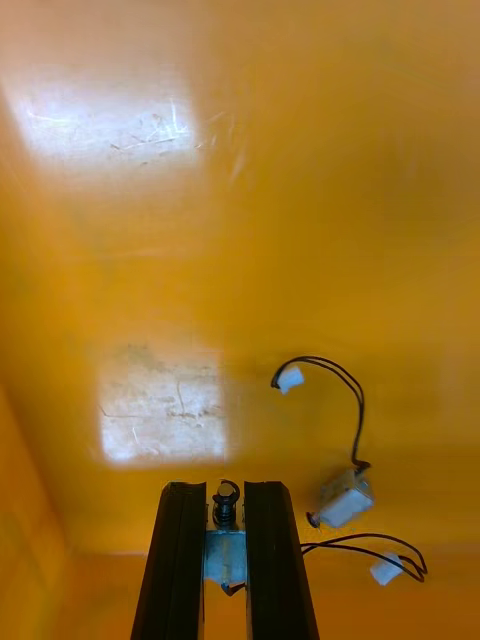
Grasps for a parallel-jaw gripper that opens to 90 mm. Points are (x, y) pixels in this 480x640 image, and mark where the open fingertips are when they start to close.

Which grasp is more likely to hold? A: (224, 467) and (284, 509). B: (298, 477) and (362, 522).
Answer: B

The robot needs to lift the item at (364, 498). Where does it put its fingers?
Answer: [[304, 474], [363, 519]]

